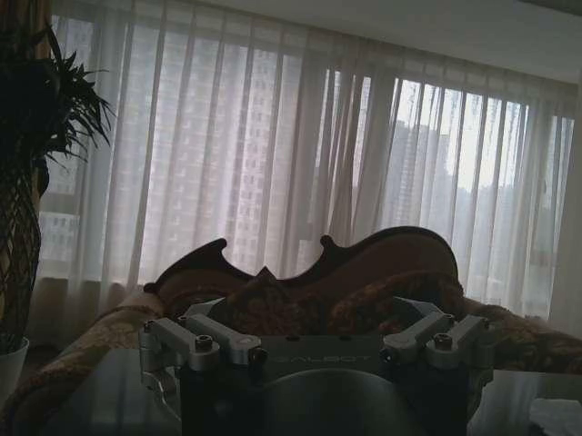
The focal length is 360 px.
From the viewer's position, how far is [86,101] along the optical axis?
66.74 inches

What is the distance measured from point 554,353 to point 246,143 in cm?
194.3

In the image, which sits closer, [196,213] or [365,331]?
[365,331]

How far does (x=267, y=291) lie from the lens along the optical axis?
1538 mm

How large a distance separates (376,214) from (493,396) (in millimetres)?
2057

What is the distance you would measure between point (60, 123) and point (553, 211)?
11.138 ft

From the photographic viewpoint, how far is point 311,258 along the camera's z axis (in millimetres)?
2485

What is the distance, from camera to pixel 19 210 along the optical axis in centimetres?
153.1

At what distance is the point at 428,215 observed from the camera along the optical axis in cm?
266.5

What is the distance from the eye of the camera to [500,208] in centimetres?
275.5

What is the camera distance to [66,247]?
2.241 meters

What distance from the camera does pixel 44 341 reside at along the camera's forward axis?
2.231 meters

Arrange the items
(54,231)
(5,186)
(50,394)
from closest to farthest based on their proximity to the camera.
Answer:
(50,394), (5,186), (54,231)

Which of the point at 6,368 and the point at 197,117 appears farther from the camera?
the point at 197,117

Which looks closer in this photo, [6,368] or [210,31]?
[6,368]

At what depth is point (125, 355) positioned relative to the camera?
56.3 cm

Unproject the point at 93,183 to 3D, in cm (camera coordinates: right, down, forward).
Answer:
(-124.7, -22.3, 222.6)

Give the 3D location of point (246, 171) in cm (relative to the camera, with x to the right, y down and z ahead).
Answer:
(-30.2, -32.4, 238.9)

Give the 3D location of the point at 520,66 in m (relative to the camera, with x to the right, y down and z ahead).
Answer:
(1.547, -1.035, 2.399)

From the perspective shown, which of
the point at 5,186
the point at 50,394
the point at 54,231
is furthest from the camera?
the point at 54,231

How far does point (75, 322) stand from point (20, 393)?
1.615 metres

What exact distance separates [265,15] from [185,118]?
0.812 metres

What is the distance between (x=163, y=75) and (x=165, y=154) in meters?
0.503
